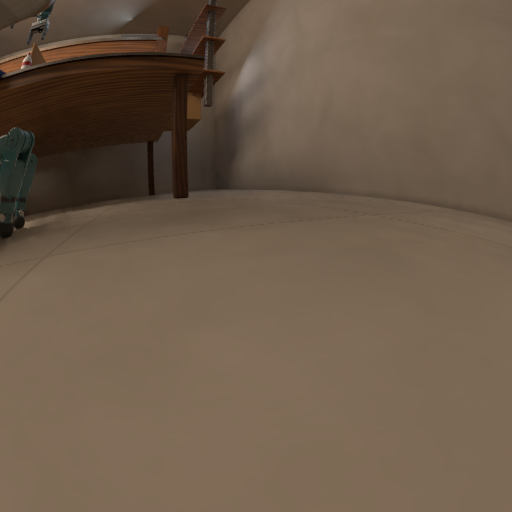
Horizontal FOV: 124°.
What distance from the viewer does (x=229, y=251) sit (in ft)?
0.582

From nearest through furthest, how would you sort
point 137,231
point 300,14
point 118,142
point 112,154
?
point 137,231 → point 300,14 → point 118,142 → point 112,154

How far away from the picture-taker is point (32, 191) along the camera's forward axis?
6.961 ft

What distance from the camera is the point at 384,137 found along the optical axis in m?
1.112

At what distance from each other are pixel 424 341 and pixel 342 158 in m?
1.610

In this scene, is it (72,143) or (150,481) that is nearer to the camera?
(150,481)

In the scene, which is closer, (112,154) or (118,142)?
(118,142)

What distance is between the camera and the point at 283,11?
1.416 meters

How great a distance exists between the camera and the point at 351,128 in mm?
1296

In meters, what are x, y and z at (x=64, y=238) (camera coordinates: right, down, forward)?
(-0.274, -0.025, 0.261)

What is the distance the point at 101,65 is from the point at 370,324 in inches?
51.99

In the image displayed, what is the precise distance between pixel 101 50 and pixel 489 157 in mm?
3894

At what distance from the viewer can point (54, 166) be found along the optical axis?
7.282 ft

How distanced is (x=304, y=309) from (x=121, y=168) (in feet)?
11.380

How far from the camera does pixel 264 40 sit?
5.846 feet

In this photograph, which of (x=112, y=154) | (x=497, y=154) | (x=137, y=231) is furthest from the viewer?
(x=112, y=154)

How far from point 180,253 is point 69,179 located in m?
3.478

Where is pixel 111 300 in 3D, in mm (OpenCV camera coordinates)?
(-70, 22, 99)

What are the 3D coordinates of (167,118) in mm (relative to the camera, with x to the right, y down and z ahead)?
(-737, -1145, 1646)

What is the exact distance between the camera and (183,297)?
10.5 centimetres

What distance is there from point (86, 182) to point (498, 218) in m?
3.969

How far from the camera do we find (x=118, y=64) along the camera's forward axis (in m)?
0.711

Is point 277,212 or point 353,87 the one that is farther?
point 353,87
